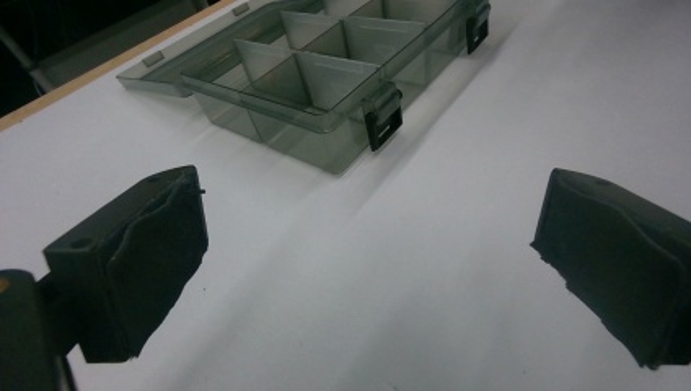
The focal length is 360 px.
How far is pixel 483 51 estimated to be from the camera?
26.2 centimetres

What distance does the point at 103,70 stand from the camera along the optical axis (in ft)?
1.410

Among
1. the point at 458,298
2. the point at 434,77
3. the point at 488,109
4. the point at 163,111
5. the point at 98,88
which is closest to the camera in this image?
the point at 458,298

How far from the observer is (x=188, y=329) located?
151 millimetres

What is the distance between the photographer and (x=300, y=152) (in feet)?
0.671

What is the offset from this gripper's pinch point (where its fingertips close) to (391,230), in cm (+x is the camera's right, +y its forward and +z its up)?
(1.2, 5.6, -1.4)

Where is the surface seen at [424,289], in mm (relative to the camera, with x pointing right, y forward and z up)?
(32, 144, -38)

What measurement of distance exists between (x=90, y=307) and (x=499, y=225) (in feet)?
0.489

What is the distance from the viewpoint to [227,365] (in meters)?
0.138

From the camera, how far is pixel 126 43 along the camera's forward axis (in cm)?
152.5

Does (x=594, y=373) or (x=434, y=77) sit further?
(x=434, y=77)

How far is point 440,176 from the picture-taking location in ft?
0.606

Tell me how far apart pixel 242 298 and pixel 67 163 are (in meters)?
0.205

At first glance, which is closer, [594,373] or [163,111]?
[594,373]

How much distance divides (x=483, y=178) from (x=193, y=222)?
0.142 metres

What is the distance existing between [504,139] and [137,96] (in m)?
0.306

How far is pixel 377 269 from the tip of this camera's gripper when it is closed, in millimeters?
53

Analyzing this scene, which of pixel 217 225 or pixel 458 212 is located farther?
pixel 217 225

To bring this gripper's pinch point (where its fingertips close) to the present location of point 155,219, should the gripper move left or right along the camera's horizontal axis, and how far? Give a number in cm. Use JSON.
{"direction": "left", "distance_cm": 5.0}

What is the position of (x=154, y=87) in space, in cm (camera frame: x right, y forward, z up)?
(-16.3, 30.0, 9.3)

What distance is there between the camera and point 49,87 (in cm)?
133.9

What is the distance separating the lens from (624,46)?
0.767 feet

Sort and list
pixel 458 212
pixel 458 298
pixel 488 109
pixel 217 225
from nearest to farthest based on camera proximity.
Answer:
1. pixel 458 298
2. pixel 458 212
3. pixel 217 225
4. pixel 488 109

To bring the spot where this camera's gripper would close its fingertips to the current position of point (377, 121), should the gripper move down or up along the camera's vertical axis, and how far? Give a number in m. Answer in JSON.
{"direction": "up", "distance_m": 0.041}

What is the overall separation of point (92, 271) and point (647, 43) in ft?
1.047

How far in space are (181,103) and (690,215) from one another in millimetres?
325

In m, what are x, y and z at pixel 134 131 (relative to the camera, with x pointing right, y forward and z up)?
(-0.165, 0.276, 0.051)
